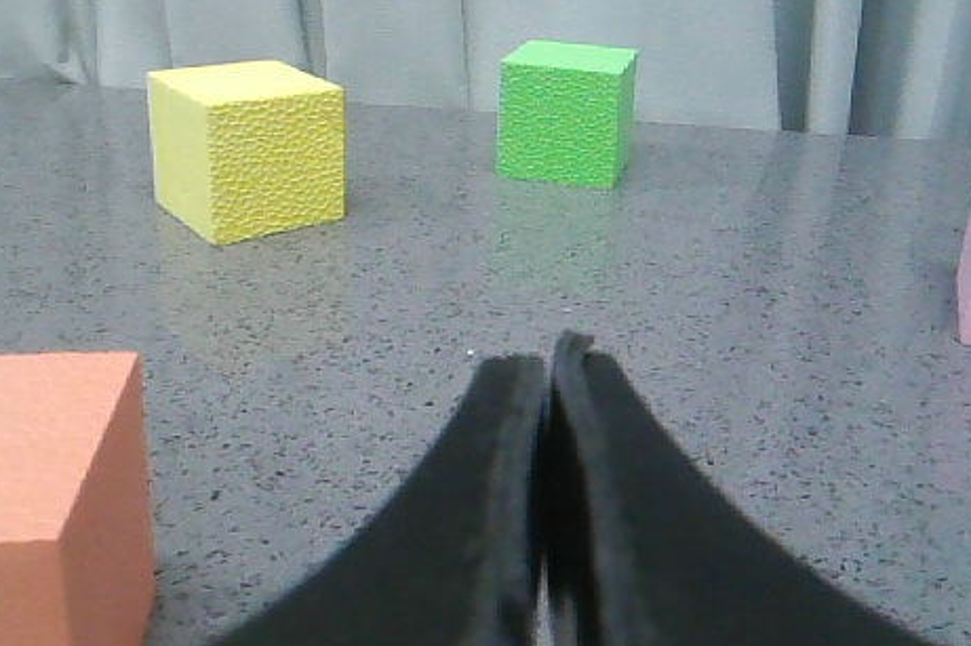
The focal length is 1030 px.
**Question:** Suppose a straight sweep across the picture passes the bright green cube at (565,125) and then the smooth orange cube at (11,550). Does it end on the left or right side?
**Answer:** left

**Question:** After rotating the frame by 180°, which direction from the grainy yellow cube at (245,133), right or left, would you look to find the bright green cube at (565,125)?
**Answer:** left

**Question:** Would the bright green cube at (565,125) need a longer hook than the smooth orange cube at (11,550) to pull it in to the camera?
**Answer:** yes

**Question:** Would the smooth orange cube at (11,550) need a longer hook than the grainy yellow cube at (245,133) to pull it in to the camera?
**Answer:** no

